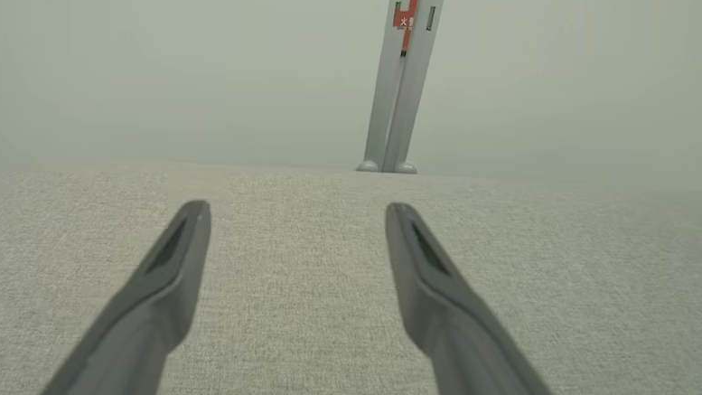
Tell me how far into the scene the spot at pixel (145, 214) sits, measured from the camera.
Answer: 13.3 in
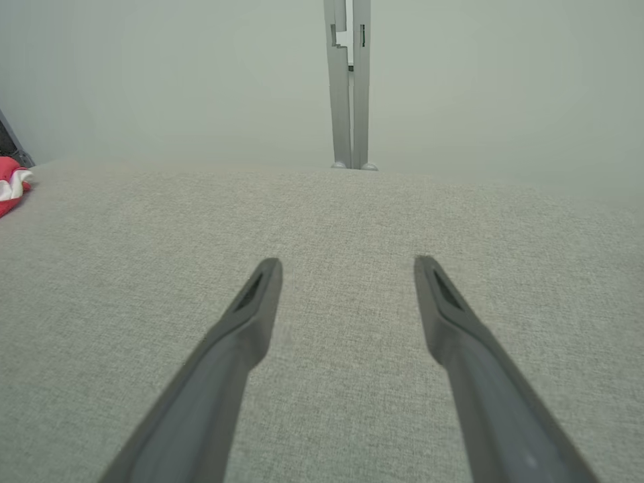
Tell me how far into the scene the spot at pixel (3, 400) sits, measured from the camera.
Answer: 8.1 in
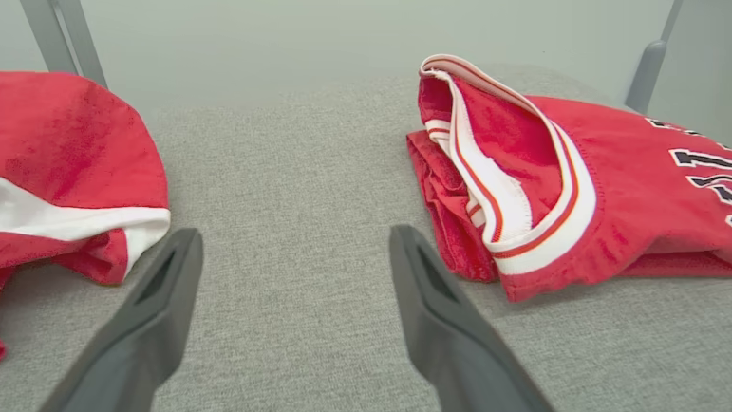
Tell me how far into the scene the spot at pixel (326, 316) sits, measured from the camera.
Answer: 9.0 in
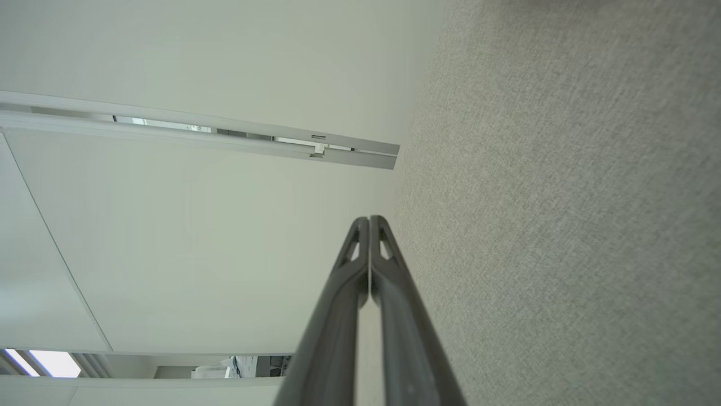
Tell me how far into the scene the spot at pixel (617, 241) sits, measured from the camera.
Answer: 5.0 in
